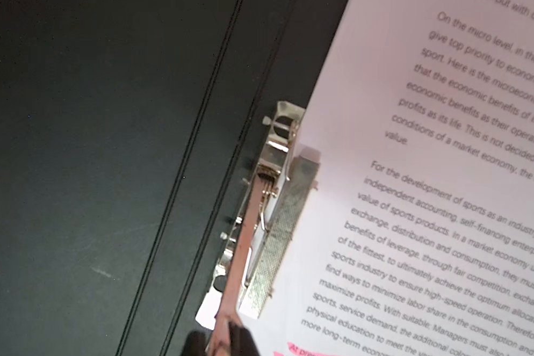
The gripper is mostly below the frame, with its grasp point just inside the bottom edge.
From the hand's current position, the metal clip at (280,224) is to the right.
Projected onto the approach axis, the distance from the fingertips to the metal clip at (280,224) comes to 6cm.
